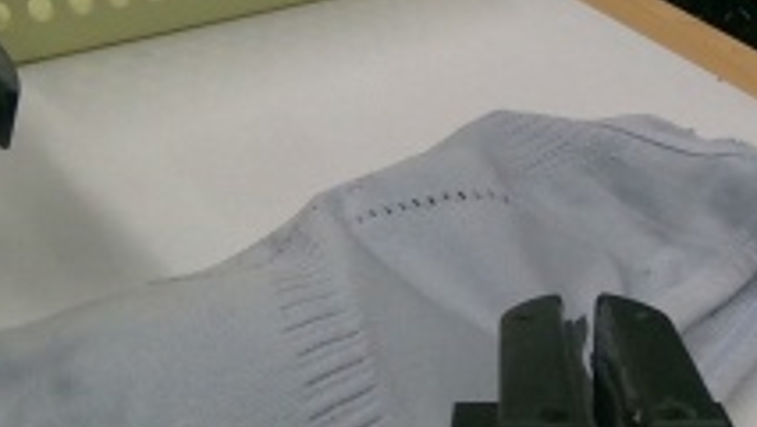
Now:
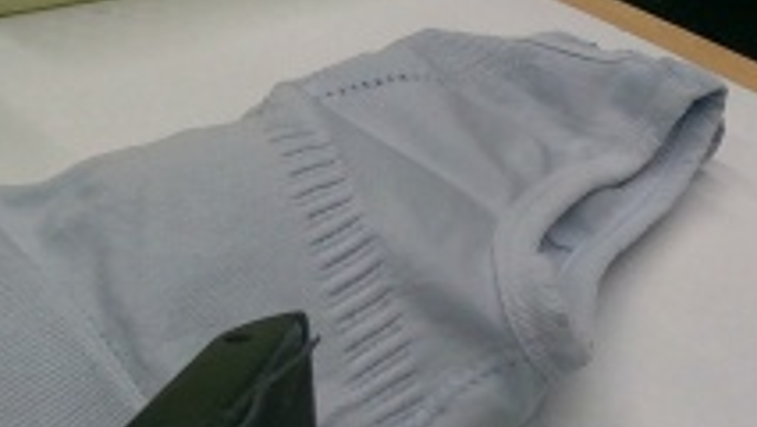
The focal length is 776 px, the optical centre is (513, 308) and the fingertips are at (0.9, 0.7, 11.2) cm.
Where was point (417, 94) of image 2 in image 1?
[476, 218]
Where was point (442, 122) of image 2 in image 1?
[503, 257]
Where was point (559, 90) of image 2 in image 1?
[646, 190]
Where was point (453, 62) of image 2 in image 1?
[522, 154]
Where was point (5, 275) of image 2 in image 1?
out of view
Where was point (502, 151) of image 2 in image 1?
[572, 287]
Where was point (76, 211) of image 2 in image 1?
[46, 418]
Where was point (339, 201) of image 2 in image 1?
[362, 420]
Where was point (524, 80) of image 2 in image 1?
[605, 175]
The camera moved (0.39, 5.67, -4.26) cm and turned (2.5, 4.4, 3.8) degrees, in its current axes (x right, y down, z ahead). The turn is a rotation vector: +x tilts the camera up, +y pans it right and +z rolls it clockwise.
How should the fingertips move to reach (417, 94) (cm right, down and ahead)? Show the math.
Match in image 1: (476, 218)
Lens distortion: small
Without the rotation = (476, 218) rotated by (-2.5, -4.4, -3.8) degrees = (411, 256)
Parallax in y = 256 - 94 = 162 px
Pixels from centre = 256 - 308 = -52 px
Depth = (focal length * move down - pixels from centre * move ahead) / parallax = (776 * 5.67 - (-52) * (-4.26)) / 162 = (4399.92 - 221.52) / 162 = 4178.4 / 162 = 25.8 cm
Right of the camera = (x - centre x) * depth / focal length = (417 - 513) * 25.8 / 776 = -3.2 cm
Down from the camera = (y - centre y) * depth / focal length = (94 - 308) * 25.8 / 776 = -7.1 cm
From the fingertips = (right, down, depth) - fingertips = (-3.2, -7.1, 25.8) - (0.9, 0.7, 11.2) = (-4.1, -7.8, 14.6) cm
If I closed now, would that point be between the fingertips? no
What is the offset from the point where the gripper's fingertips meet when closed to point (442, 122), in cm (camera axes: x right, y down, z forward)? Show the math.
Match in image 1: (503, 257)
Lens distortion: small
Without the rotation = (503, 257) rotated by (-2.5, -4.4, -3.8) degrees = (441, 294)
Parallax in y = 294 - 122 = 172 px
Pixels from centre = 294 - 308 = -14 px
Depth = (focal length * move down - pixels from centre * move ahead) / parallax = (776 * 5.67 - (-14) * (-4.26)) / 172 = (4399.92 - 59.64) / 172 = 4340.28 / 172 = 25.2 cm
Right of the camera = (x - centre x) * depth / focal length = (442 - 513) * 25.2 / 776 = -2.3 cm
Down from the camera = (y - centre y) * depth / focal length = (122 - 308) * 25.2 / 776 = -6.0 cm
From the fingertips = (right, down, depth) - fingertips = (-2.3, -6.0, 25.2) - (0.9, 0.7, 11.2) = (-3.2, -6.7, 14.0) cm
If I closed now, would that point be between the fingertips? no
